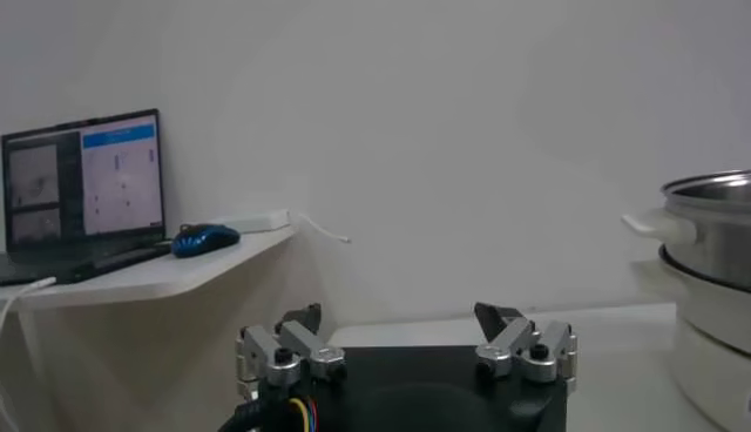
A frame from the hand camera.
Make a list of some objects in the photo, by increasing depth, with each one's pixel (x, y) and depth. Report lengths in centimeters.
1. metal steamer pot: [703, 225]; 33.3 cm
2. white electric cooking pot: [703, 225]; 33.3 cm
3. blue computer mouse: [191, 241]; 48.8 cm
4. white power adapter: [276, 220]; 62.9 cm
5. black laptop: [83, 200]; 70.3 cm

